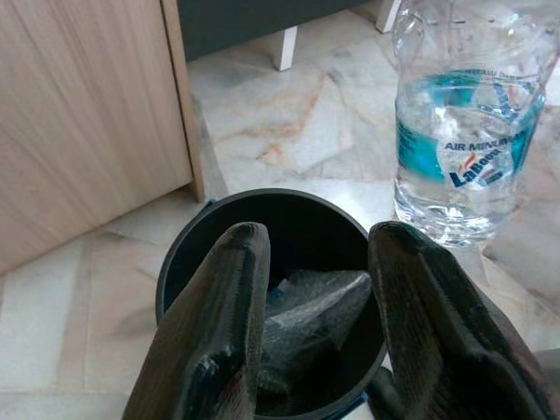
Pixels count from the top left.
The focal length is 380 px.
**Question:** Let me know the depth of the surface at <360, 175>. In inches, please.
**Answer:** 34.9 inches

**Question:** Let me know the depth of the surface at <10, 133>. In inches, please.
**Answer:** 16.7 inches

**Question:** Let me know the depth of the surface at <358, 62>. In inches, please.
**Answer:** 42.2 inches

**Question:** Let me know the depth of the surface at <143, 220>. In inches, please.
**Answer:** 31.3 inches

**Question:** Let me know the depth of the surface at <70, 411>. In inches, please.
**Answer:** 24.6 inches

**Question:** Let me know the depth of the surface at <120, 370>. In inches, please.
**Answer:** 25.9 inches

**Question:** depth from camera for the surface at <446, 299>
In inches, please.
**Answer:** 2.5 inches

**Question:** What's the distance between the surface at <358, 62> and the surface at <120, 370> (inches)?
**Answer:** 37.5 inches

